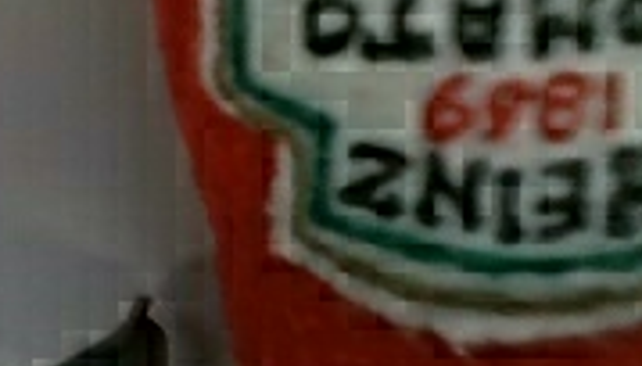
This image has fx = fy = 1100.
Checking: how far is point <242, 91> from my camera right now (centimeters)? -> about 13 cm
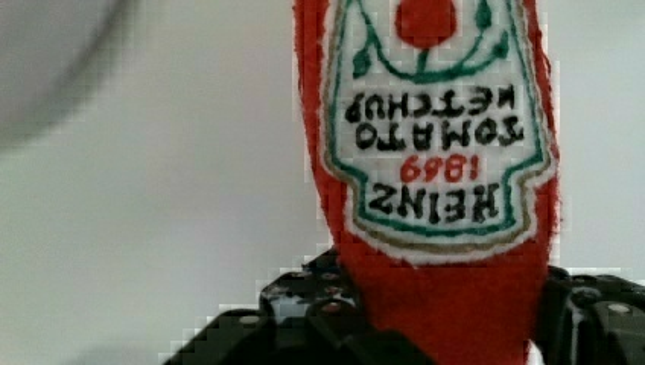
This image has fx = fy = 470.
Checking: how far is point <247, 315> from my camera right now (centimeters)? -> about 10 cm
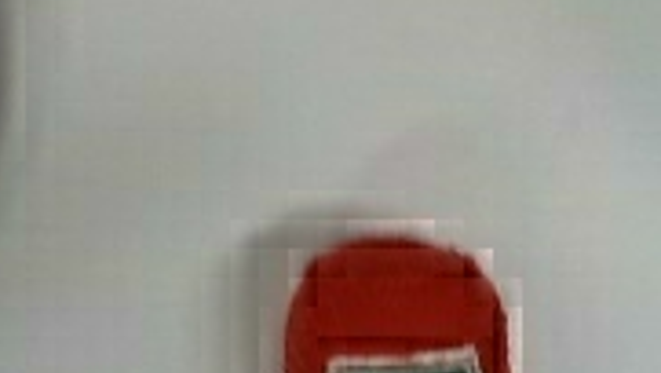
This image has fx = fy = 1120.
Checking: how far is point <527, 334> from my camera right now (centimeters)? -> about 36 cm
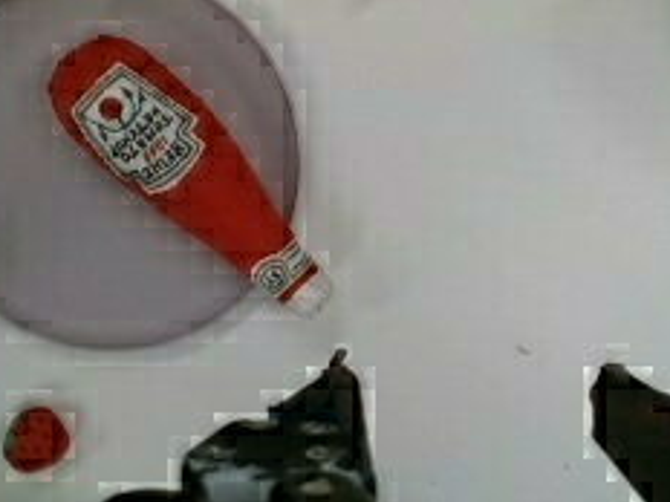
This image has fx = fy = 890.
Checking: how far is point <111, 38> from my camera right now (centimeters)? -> about 55 cm
